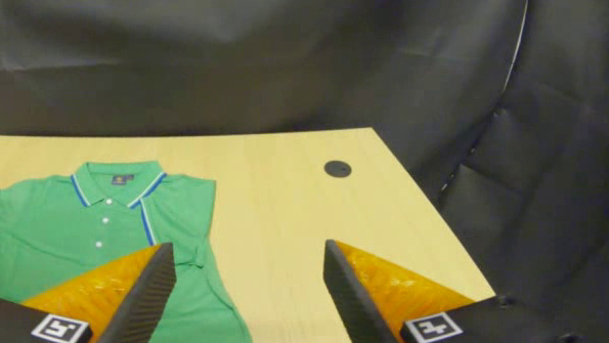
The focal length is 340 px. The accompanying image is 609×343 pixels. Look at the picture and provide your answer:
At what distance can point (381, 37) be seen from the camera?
1.957 ft

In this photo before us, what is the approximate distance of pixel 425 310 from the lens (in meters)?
0.10

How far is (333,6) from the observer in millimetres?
531

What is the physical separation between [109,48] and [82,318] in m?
0.59

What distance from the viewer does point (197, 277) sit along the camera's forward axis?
393mm

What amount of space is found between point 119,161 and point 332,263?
1.788 feet

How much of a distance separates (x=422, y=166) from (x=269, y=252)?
1.907ft

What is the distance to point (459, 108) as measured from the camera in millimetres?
763

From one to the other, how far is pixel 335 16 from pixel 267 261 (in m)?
0.49

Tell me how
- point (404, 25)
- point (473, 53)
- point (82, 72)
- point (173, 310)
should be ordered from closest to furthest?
point (173, 310) < point (82, 72) < point (404, 25) < point (473, 53)

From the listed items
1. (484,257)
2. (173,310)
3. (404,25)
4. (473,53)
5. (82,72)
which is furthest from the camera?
(484,257)

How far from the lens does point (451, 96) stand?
2.414ft

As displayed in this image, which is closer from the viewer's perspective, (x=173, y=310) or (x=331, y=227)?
(x=173, y=310)

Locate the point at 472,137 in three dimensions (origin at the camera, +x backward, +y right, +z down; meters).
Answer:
(-0.849, 0.483, -0.082)

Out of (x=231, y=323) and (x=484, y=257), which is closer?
(x=231, y=323)

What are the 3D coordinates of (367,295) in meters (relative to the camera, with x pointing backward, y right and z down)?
(-0.111, 0.024, 0.052)

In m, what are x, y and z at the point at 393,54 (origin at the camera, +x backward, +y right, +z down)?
(-0.629, 0.195, -0.263)

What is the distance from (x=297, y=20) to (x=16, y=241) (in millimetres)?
640

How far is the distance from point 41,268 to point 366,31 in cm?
71.9

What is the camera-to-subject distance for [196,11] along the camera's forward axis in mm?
483

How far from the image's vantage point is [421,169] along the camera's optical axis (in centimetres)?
88.5

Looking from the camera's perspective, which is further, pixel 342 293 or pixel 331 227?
pixel 331 227

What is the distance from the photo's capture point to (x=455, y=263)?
17.86 inches
